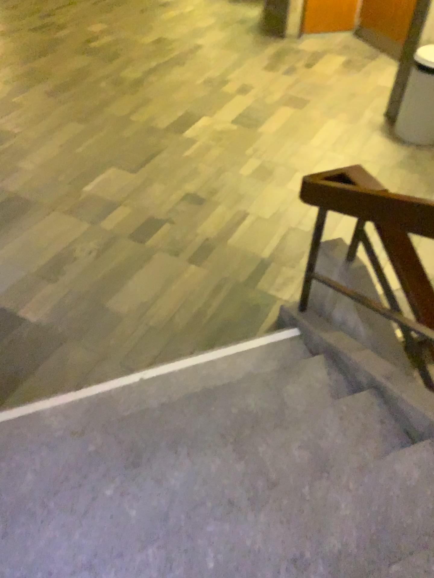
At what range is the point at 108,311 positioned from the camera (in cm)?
291

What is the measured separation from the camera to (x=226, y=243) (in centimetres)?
340

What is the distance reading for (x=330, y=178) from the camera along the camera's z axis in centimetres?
224

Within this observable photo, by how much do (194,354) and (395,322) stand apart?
115cm

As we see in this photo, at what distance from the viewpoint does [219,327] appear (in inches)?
111

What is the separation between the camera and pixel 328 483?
1.61 m

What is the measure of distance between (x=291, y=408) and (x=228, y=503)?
1.84 ft

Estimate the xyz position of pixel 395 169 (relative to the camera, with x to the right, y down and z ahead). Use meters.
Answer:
(1.54, -0.98, 4.12)

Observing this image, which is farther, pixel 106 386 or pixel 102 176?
pixel 102 176

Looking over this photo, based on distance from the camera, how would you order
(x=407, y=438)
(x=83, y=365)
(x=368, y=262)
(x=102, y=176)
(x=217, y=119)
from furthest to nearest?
(x=217, y=119)
(x=102, y=176)
(x=83, y=365)
(x=368, y=262)
(x=407, y=438)

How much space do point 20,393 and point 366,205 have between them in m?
1.92

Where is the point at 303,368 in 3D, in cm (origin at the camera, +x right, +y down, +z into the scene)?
(43, 42, 239)

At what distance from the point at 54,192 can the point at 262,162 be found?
1769 millimetres

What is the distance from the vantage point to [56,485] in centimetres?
179

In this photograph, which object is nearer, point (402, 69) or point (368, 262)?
point (368, 262)

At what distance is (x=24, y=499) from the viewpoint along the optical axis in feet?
5.72

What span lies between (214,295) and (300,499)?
5.30 ft

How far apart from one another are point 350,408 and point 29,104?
179 inches

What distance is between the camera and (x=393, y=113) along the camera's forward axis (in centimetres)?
451

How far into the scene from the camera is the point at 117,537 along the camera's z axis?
61.8 inches

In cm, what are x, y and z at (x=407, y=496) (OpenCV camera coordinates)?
(62, 69, 155)

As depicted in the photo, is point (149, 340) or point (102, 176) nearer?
point (149, 340)

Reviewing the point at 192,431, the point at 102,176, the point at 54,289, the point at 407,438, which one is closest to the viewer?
the point at 407,438
